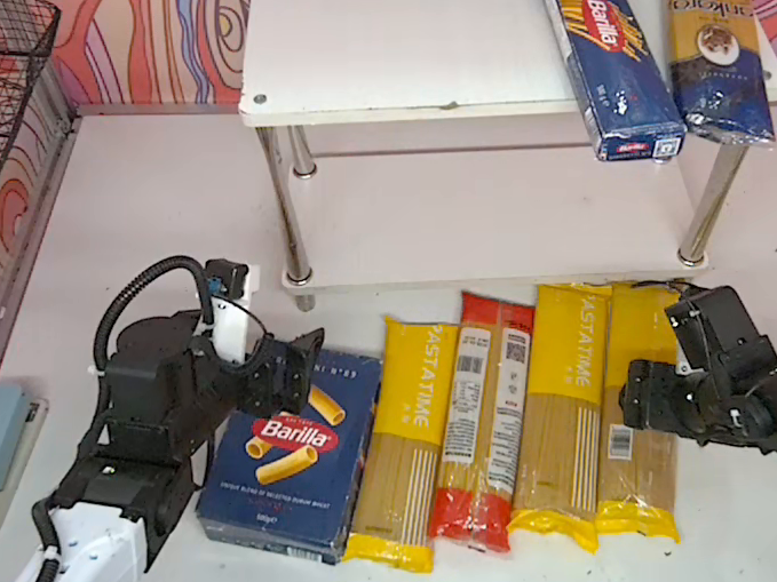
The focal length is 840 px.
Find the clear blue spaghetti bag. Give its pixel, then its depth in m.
(719, 73), 0.738 m
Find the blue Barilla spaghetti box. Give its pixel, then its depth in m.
(624, 92), 0.750 m
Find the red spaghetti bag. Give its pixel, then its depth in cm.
(474, 493), 84.0 cm
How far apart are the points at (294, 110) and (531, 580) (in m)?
0.51
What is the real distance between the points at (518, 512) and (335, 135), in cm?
56.1
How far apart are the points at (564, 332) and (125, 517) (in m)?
0.55
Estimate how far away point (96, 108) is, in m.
1.26
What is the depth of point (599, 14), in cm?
77.3
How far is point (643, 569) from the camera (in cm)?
83.5
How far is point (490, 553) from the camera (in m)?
0.82
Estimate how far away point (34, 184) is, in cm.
119.8
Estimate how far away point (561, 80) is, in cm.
77.3
